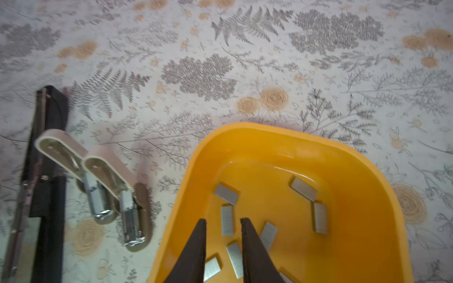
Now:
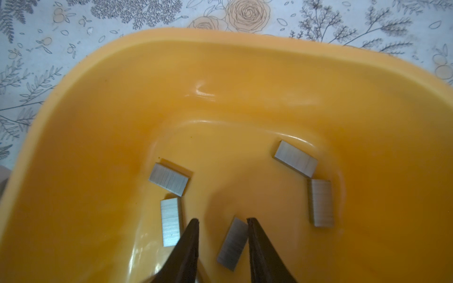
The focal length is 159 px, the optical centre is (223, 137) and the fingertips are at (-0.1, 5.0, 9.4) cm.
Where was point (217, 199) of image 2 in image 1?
[255, 209]
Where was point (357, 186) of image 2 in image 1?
[341, 209]
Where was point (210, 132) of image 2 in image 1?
[252, 167]
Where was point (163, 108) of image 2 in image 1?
[228, 151]
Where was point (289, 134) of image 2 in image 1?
[300, 173]
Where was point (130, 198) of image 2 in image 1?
[204, 203]
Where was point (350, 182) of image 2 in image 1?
[337, 206]
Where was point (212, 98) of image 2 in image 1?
[257, 149]
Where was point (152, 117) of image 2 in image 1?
[220, 156]
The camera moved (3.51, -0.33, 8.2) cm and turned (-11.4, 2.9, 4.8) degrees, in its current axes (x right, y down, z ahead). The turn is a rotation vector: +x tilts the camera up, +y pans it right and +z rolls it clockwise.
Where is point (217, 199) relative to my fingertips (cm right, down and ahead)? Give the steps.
Same point in image 1: (255, 209)
Lens distortion: small
With the camera's turn undone = (255, 209) rotated by (11.4, -2.9, -4.8) degrees = (249, 171)
Shift in x = 249 - 217 = 32 px
Pixels from centre = 249 - 223 = 26 px
Depth = (focal length * move right - pixels from centre * move ahead) / shift = (159 * 3.51 - 26 * 8.2) / 32 = (558.09 - 213.2) / 32 = 344.89 / 32 = 10.8 cm
Right of the camera ≈ -0.4 cm
Down from the camera ≈ 3.9 cm
Offset = (right, down, depth) - fingertips = (-0.4, 3.9, 10.8) - (-0.1, 5.0, 9.4) = (-0.3, -1.1, 1.4) cm
Between the fingers? no
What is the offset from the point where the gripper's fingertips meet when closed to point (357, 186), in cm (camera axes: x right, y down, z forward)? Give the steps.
Same point in image 1: (341, 209)
Lens distortion: small
With the camera's turn undone = (341, 209) rotated by (11.4, -2.9, -4.8) degrees = (326, 163)
Shift in x = 326 - 357 = -31 px
Pixels from centre = 326 - 223 = 103 px
Depth = (focal length * move right - pixels from centre * move ahead) / shift = (159 * 3.51 - 103 * 8.2) / (-31) = (558.09 - 844.6) / (-31) = -286.51 / (-31) = 9.2 cm
Right of the camera ≈ 7.7 cm
Down from the camera ≈ 2.7 cm
Offset = (right, down, depth) - fingertips = (7.7, 2.7, 9.2) - (-0.1, 5.0, 9.4) = (7.8, -2.3, -0.2) cm
Between the fingers? no
